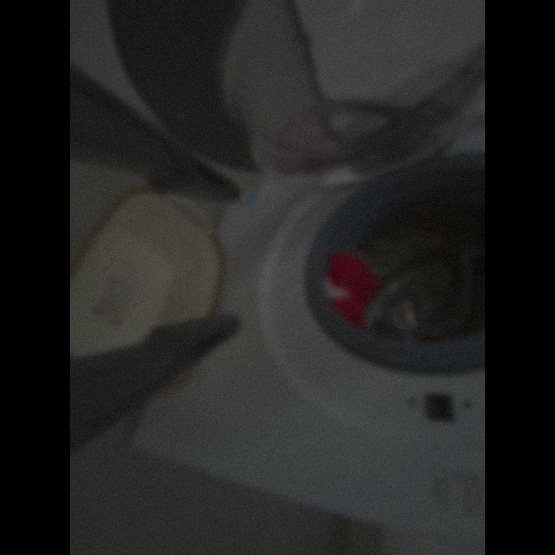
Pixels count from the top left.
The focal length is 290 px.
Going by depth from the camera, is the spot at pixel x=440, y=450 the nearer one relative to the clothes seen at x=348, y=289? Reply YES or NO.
YES
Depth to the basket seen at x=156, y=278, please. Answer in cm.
Depth: 54.6 centimeters.
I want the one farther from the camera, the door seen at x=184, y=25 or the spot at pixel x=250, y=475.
That's the spot at pixel x=250, y=475.
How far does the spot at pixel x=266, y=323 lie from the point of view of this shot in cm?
42.2 centimeters, roughly.
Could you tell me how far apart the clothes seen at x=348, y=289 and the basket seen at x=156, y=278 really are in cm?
Around 36.0 centimeters.
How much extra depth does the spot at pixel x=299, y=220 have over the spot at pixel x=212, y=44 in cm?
About 31.3 centimeters further away.
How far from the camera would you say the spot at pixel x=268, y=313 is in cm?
Its depth is about 43.8 centimeters.
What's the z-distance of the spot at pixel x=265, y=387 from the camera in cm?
35.9 centimeters.
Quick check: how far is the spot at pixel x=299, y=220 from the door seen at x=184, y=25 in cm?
roughly 36.1 centimeters
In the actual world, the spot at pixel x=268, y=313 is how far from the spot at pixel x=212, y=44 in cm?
It comes to 33.6 centimeters.
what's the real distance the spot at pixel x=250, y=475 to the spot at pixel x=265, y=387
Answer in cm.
Roughly 8.7 centimeters.
